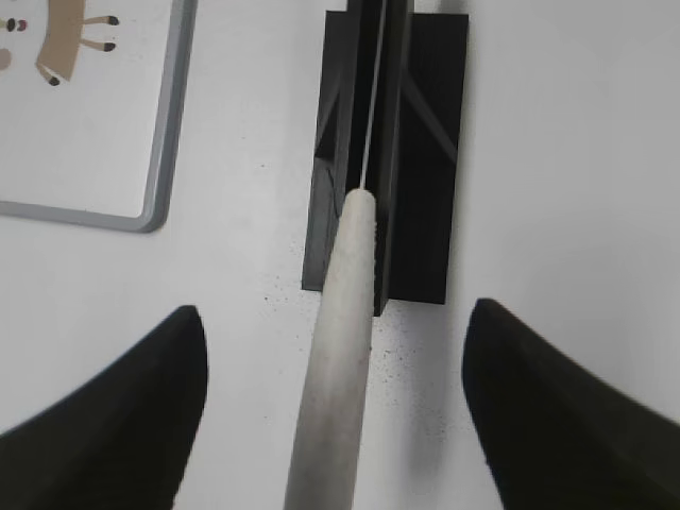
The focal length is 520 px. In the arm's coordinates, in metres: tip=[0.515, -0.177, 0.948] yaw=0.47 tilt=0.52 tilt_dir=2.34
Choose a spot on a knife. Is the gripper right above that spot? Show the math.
Knife: pixel (338, 352)
Spot straight below the gripper: (349, 333)
Offset right in the picture ≈ -0.003 m
Offset up in the picture ≈ -0.005 m
Picture right, in the arm's axes = (cos(yaw), sin(yaw)) = (cos(0.47), sin(0.47)) = (0.892, 0.453)
Picture up, in the arm's axes = (-sin(yaw), cos(yaw)) = (-0.453, 0.892)
Move = offset right * picture right + offset up * picture up = -0.003 * (0.892, 0.453) + (-0.005) * (-0.453, 0.892) = (0.000, -0.006) m
Goal = tip + move = (0.515, -0.177) + (0.000, -0.006) = (0.515, -0.183) m
Length of the move = sqrt(0.000^2 + (-0.006)^2) = 0.006 m
Lined up (within 0.02 m)? 0.006 < 0.02, so yes
